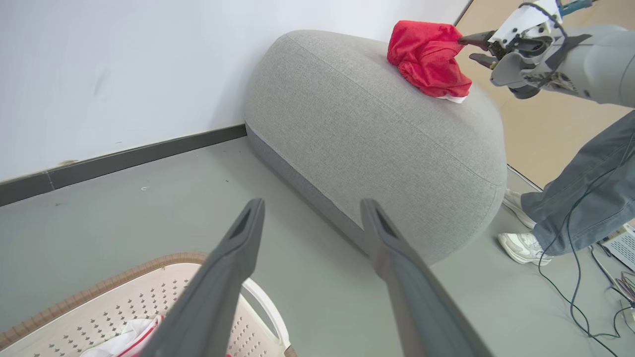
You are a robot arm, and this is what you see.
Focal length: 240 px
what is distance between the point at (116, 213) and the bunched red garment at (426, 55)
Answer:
62 centimeters
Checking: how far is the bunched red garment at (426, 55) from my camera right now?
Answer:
43 centimeters
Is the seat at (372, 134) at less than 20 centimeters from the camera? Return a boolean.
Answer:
False
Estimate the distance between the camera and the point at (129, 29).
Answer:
34 centimeters
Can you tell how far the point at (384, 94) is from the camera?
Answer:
42 centimeters
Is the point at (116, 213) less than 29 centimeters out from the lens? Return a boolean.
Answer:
False
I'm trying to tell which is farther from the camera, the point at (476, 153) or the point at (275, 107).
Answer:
The point at (275, 107)
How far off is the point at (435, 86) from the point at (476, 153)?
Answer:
14 centimeters
